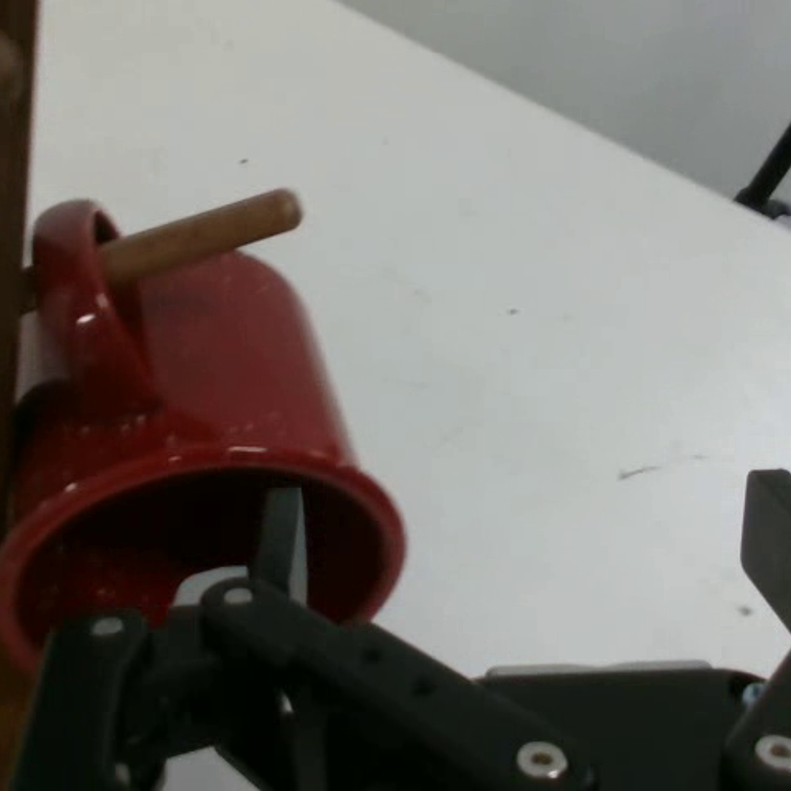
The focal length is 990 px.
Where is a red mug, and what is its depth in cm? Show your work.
Pixel: (193, 404)
Edge pixels: (29, 432), (368, 477)
Span in pixels = sqrt((368 - 29)^2 + (477 - 432)^2) = 342 px
Real span: about 8.0 cm
Distance = focal length * real span / span in pixels = 990 * 8.0 / 342 = 23.2 cm
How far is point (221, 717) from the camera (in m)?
0.136
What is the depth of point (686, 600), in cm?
37.9
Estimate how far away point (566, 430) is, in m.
0.431
